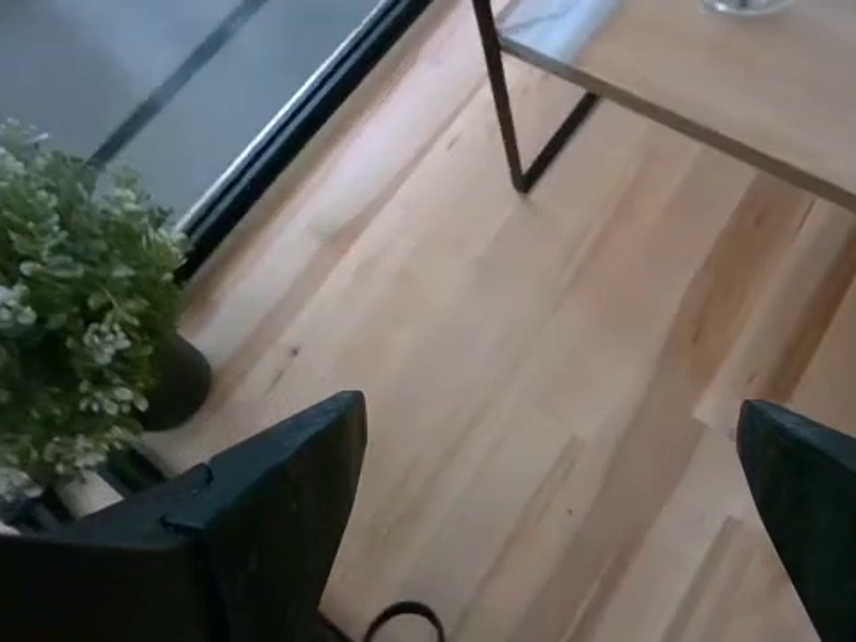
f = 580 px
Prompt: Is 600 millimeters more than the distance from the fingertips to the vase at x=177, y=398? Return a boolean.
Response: True

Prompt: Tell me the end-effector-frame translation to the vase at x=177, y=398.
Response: 228 millimeters to the left, then 118 millimeters down, then 240 millimeters forward

